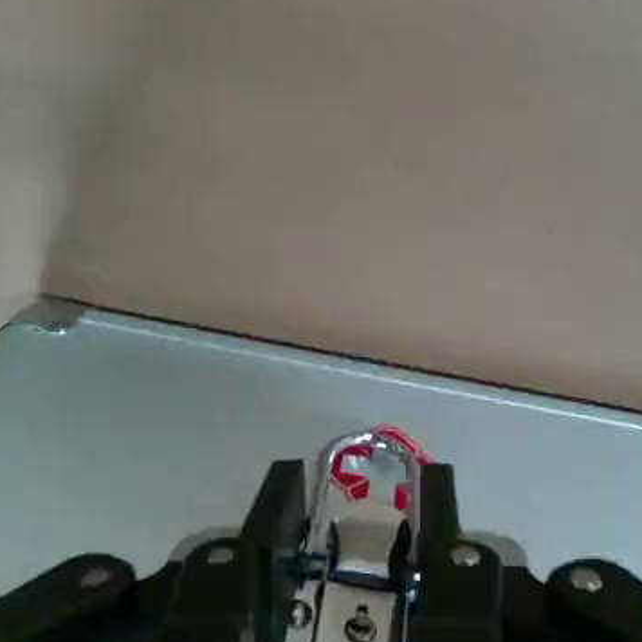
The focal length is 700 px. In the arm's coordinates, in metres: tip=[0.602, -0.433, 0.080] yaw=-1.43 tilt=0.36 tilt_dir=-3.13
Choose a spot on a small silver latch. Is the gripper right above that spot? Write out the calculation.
Small silver latch: at (356, 624)
Going straight down, the gripper lands at: (392, 311)
Offset right in the picture ≈ 0.001 m
Offset up in the picture ≈ -0.010 m
Picture right, in the arm's axes = (cos(yaw), sin(yaw)) = (cos(-1.43), sin(-1.43)) = (0.140, -0.990)
Picture up, in the arm's axes = (-sin(yaw), cos(yaw)) = (0.990, 0.140)
Move = offset right * picture right + offset up * picture up = 0.001 * (0.140, -0.990) + (-0.010) * (0.990, 0.140) = (-0.010, -0.002) m
Target = tip + move = (0.602, -0.433) + (-0.010, -0.002) = (0.592, -0.435) m
Distance to move = sqrt((-0.010)^2 + (-0.002)^2) = 0.010 m
Lined up (within 0.02 m)? 0.010 < 0.02, so yes
